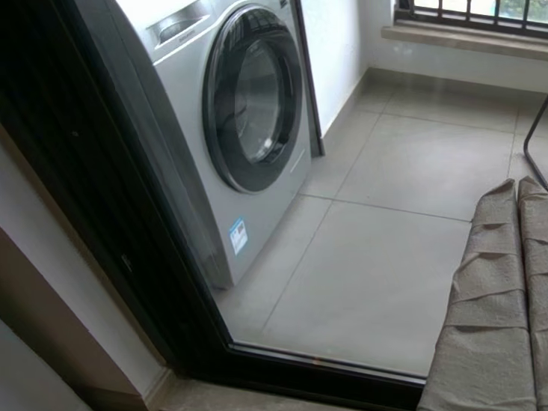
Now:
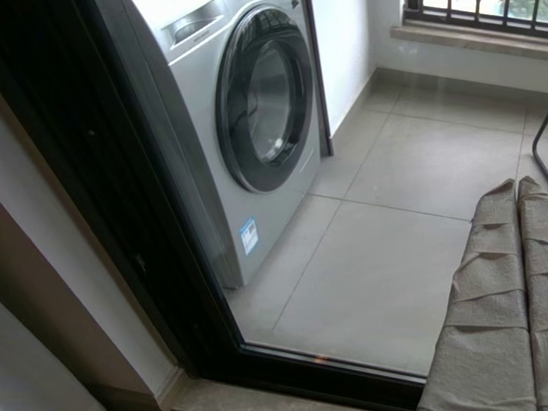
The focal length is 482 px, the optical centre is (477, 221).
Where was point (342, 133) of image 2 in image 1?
[334, 133]
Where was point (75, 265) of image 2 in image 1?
[59, 266]
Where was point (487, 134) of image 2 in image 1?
[478, 133]
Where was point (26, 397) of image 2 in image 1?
[11, 399]
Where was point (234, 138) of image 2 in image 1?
[222, 138]
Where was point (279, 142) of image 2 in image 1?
[269, 142]
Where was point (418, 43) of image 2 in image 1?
[410, 43]
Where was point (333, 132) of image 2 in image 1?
[324, 132]
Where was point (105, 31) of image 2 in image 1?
[85, 31]
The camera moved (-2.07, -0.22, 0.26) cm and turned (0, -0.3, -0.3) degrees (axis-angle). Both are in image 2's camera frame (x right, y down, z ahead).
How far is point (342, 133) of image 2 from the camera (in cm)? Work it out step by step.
In image 1: (334, 133)
Lens distortion: small
Corrected for the turn = (334, 133) rotated by (0, 0.3, 0.3) degrees = (337, 132)
Parallax in x = 337 - 342 = -5 px, too small to triangulate
Depth by eye: about 184.7 cm
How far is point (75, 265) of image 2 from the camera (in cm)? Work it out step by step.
In image 1: (59, 266)
Lens distortion: too large to triangulate
Depth by eye: about 79.4 cm
